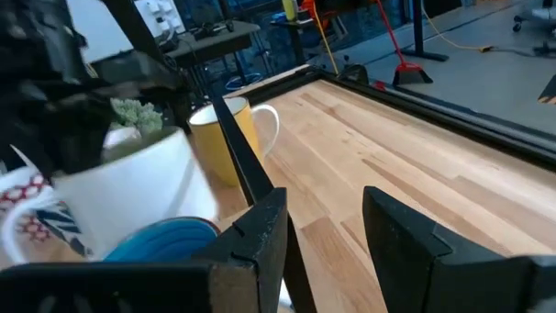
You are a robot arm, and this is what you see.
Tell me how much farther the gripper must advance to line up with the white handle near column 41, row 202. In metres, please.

Approx. 0.216 m.

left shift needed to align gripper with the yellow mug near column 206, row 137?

Yes

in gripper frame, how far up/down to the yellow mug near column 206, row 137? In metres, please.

In the gripper's frame, the vertical correction needed to align with the yellow mug near column 206, row 137 is 0.078 m down.

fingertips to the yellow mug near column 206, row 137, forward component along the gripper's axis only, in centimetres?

About 30.5 cm.

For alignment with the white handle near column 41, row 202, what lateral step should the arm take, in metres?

0.326 m to the left to line up with the white handle near column 41, row 202.

